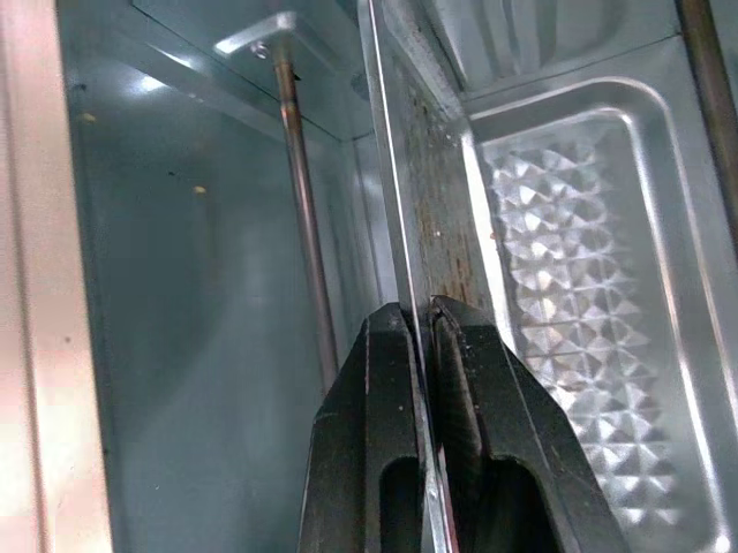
Pixel (x=600, y=343) has a depth from the camera of 21.9cm.
Of the two, pixel (x=374, y=81) and pixel (x=481, y=100), the farther is pixel (x=481, y=100).
The straight-line distance between pixel (x=626, y=163) and pixel (x=481, y=100) is 7.9cm.
distance from pixel (x=600, y=343) to pixel (x=670, y=209) is roughly 7.2cm
